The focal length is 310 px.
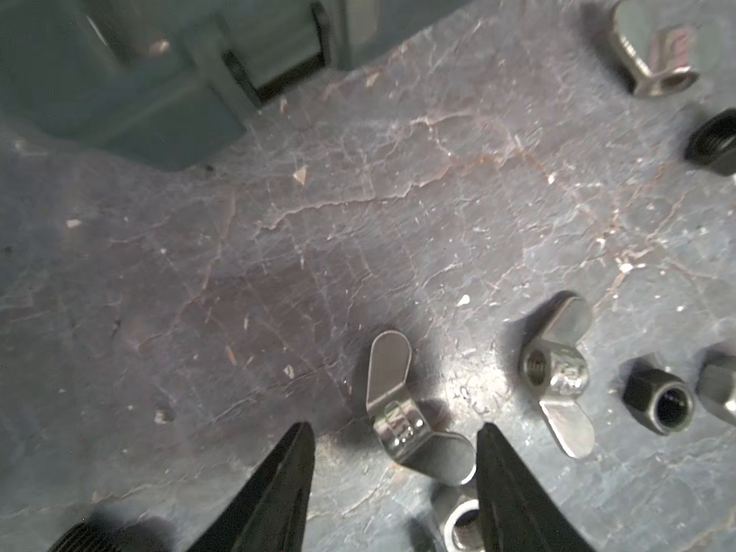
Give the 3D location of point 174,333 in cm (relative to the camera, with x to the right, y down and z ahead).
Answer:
(-6.8, 1.9, 11.6)

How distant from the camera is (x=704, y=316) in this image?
125 mm

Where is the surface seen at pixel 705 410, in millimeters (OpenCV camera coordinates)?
(152, 57, 128)

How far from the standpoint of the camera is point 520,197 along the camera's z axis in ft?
0.385

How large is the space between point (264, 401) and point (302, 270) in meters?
0.048

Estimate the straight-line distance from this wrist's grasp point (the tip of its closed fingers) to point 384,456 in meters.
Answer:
0.033

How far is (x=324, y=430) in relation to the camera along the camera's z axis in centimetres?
12.1

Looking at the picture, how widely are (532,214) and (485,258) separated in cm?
2.6

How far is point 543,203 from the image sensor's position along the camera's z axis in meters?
0.118

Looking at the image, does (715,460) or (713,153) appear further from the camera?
(715,460)

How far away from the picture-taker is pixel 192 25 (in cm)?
6.4

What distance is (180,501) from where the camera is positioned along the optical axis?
4.74 inches

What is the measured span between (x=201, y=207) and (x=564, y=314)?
14.1cm

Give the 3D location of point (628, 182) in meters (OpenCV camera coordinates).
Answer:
(0.109, -0.036, 0.119)

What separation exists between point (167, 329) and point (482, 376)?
0.390ft

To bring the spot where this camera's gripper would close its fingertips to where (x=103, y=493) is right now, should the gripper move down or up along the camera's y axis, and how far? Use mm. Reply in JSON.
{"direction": "down", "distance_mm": 24}

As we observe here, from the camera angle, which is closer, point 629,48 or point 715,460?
point 629,48

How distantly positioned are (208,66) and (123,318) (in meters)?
0.089

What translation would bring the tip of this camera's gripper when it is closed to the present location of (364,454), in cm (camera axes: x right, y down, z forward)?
(-0.8, 1.7, 2.7)

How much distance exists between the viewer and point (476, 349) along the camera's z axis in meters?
0.121

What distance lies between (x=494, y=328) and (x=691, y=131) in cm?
11.6

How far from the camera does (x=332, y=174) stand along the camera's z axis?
11.4cm

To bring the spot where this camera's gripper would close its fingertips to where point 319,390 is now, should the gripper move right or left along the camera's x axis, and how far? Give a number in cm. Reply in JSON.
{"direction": "left", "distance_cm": 2.5}

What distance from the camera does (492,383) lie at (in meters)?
0.123
